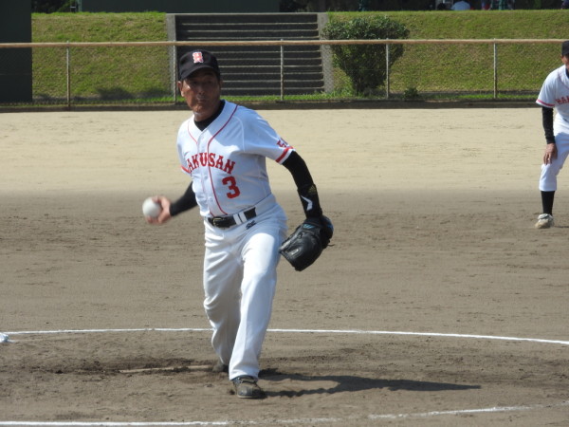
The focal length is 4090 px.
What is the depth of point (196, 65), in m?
17.665
